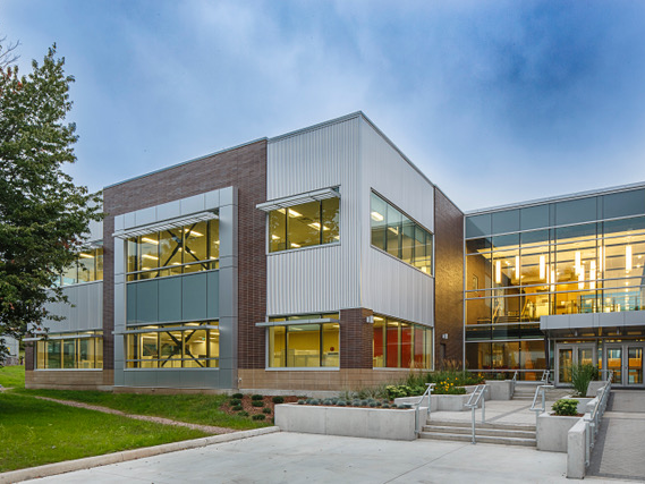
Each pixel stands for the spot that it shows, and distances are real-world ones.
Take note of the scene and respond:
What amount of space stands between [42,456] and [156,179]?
16861 millimetres

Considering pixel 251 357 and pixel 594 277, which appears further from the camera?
pixel 594 277

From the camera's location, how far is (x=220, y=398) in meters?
20.0

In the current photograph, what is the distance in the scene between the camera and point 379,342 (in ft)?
67.6

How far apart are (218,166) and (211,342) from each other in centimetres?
738

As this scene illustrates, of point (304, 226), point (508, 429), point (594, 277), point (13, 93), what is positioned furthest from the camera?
point (594, 277)

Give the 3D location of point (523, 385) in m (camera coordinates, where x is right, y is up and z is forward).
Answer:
(9.53, -6.84, 26.50)

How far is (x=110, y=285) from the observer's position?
26864 millimetres

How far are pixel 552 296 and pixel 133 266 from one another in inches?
800

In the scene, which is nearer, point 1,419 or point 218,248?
point 1,419

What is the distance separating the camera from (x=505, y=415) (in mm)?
15851

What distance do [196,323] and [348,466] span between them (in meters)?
14.1

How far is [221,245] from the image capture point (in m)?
22.9

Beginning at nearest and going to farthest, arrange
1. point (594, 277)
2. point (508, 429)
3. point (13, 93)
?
1. point (508, 429)
2. point (13, 93)
3. point (594, 277)

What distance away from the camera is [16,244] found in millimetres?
16089

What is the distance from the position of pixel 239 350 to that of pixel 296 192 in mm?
6529

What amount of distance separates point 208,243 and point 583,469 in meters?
17.5

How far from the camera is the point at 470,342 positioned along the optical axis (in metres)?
29.9

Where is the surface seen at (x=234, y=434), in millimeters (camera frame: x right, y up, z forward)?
(-2179, -4749, 13868)

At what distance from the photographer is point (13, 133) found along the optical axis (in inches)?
656

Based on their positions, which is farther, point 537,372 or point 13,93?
point 537,372

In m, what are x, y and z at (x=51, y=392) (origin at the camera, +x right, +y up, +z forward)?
(-12.42, -6.91, 25.95)

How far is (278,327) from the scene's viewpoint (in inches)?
842
